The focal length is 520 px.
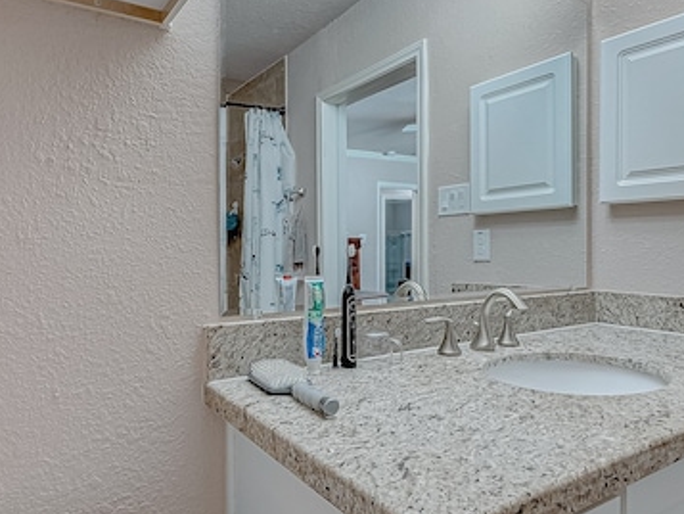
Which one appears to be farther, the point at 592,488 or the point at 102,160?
the point at 102,160

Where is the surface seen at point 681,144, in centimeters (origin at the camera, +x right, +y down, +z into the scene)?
(82, -27, 134)

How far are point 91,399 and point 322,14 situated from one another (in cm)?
89

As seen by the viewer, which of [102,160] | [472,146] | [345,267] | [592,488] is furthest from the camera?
[472,146]

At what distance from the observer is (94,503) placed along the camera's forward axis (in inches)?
32.7

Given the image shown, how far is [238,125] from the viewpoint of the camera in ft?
3.23

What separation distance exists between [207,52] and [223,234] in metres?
0.33

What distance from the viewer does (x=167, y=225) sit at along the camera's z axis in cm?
91

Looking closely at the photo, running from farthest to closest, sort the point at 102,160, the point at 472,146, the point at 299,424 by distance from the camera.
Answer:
1. the point at 472,146
2. the point at 102,160
3. the point at 299,424

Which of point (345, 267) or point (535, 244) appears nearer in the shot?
point (345, 267)

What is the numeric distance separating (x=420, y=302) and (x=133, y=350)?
2.16 ft

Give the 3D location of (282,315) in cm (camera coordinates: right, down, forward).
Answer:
(-12, 12, 103)

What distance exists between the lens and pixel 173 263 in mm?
913

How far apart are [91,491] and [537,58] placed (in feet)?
4.86

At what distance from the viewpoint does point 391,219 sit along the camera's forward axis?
1226 millimetres

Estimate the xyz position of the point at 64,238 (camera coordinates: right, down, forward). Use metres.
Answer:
(-0.45, -0.03, 0.81)

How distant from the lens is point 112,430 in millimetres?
848

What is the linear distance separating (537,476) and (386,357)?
1.88 ft

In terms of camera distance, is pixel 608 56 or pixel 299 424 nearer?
pixel 299 424

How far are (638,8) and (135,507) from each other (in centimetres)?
169

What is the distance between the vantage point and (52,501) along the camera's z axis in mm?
799

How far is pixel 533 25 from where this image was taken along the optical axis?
148 centimetres

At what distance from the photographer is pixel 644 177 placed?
142 centimetres
